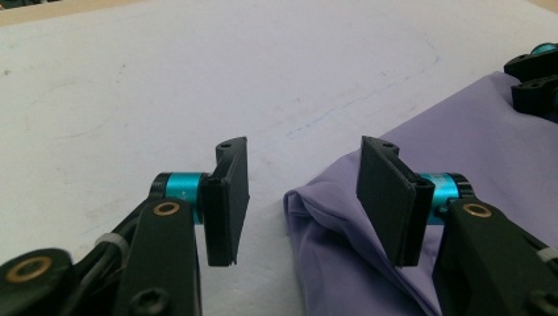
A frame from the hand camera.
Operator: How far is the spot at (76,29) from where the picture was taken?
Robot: 226 millimetres.
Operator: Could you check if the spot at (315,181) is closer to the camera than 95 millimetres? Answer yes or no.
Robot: No.
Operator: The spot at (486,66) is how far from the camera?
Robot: 236 millimetres.
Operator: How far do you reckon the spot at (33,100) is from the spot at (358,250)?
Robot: 206 millimetres.
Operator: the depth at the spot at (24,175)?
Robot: 143 millimetres.
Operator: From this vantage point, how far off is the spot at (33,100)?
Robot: 175 millimetres.
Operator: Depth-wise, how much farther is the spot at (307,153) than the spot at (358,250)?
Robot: 56 millimetres.
